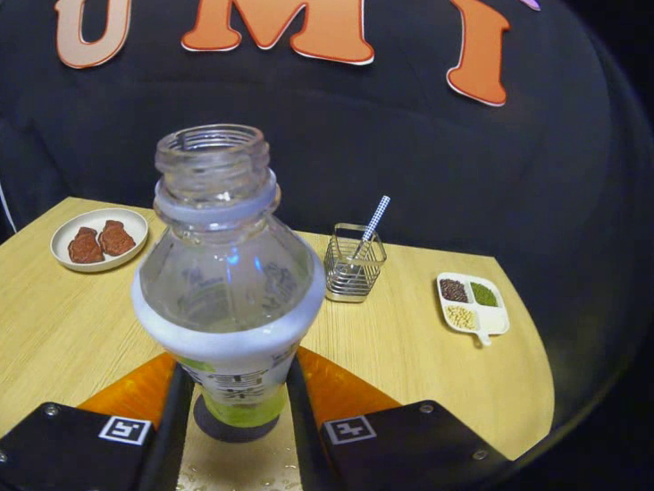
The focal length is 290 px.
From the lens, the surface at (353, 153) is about 21.1 inches away.
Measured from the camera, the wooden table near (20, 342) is 8.1 inches away.
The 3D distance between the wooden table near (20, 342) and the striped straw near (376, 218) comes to 22.9 inches.
